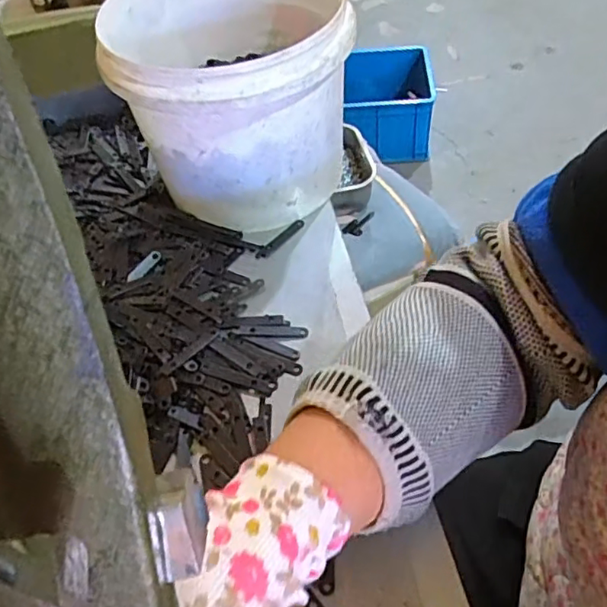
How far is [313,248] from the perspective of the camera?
48.8 centimetres

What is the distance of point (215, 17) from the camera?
0.531 meters

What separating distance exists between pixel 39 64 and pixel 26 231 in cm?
174.5

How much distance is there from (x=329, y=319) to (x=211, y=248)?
0.122 meters

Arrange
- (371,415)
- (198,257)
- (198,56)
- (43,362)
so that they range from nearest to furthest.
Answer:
(43,362) → (371,415) → (198,257) → (198,56)

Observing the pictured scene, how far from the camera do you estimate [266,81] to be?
391 mm

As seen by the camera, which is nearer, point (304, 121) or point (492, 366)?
point (492, 366)

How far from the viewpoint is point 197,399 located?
0.403 metres

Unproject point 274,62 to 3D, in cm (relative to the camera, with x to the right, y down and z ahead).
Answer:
(-1.9, -15.7, 38.9)

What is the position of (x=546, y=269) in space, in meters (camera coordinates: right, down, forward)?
(0.119, -0.017, 0.287)

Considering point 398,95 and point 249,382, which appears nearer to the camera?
point 249,382

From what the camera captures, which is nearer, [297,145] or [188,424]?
[188,424]

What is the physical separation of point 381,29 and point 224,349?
2.335 meters

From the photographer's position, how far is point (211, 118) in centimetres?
40.9

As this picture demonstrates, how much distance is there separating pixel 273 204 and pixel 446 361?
0.250 meters

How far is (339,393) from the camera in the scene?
0.883 ft

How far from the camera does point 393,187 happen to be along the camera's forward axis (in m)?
0.916

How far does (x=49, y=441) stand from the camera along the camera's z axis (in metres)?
0.131

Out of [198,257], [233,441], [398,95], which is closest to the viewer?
[233,441]

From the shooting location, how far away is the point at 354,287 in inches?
18.26

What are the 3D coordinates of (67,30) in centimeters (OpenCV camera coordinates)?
(-59.3, -68.7, 152.0)

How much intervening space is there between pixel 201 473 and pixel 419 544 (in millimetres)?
138

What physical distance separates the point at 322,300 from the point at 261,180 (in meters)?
0.106
